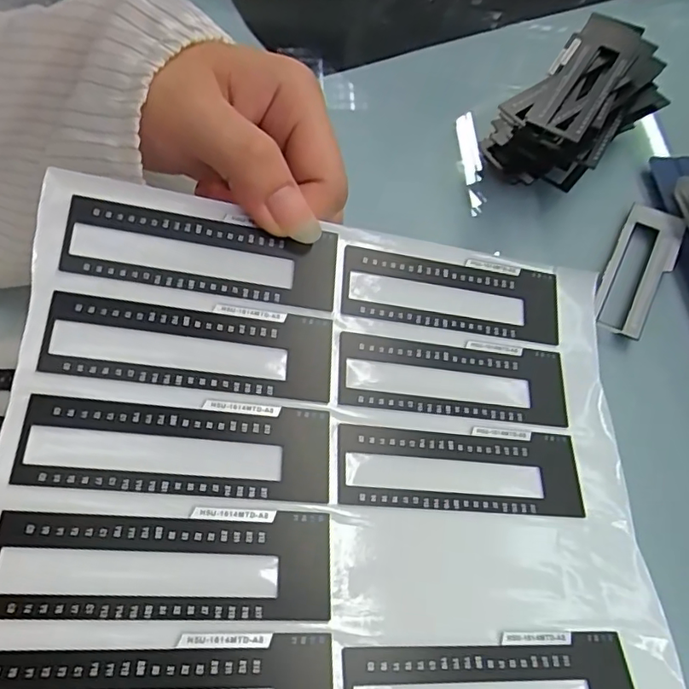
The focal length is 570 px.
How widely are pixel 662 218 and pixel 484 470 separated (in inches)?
7.72

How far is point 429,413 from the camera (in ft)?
0.634

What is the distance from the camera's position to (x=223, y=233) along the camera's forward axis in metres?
0.190

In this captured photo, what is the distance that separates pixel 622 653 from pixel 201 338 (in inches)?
6.32

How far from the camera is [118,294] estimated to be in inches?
6.89

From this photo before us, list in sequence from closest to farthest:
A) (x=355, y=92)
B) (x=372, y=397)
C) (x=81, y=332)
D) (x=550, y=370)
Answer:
(x=81, y=332) → (x=372, y=397) → (x=550, y=370) → (x=355, y=92)

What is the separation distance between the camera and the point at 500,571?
174 millimetres

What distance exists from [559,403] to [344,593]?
0.106 metres

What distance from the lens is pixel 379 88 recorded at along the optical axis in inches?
15.75

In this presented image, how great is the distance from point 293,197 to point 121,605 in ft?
0.432

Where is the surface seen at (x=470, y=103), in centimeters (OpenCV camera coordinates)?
(10.6, -20.3, 48.7)

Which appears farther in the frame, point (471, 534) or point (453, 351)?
point (453, 351)

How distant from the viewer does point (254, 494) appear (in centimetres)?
16.5

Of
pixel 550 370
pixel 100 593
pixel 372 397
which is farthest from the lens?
pixel 550 370

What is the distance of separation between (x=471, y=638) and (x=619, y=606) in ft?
0.175

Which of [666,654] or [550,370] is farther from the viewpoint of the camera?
[550,370]

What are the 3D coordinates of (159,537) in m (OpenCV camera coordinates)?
(-0.050, 0.052, 0.152)

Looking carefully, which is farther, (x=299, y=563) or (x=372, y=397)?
(x=372, y=397)

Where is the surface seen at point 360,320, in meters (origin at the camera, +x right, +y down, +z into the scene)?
(0.005, -0.008, 0.198)

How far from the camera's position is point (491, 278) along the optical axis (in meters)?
0.218

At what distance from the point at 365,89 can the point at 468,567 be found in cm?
33.0

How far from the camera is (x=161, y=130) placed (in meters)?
0.188

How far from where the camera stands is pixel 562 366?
8.56 inches
